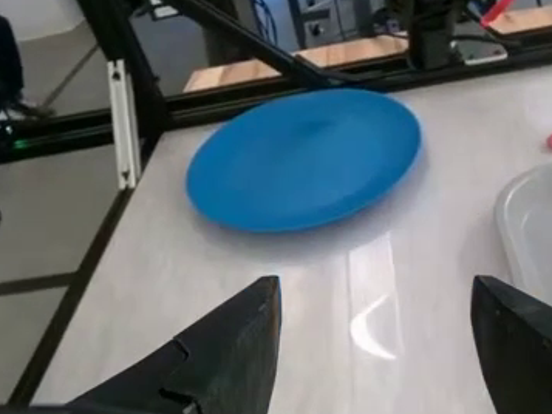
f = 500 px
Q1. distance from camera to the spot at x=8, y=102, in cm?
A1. 73.5 cm

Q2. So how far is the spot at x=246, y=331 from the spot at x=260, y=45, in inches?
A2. 21.8 in

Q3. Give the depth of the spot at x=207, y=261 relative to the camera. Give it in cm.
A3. 46.0 cm

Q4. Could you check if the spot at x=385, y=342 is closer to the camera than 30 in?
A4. Yes

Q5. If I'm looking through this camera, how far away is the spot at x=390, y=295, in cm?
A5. 37.2 cm

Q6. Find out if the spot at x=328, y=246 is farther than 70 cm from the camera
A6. No

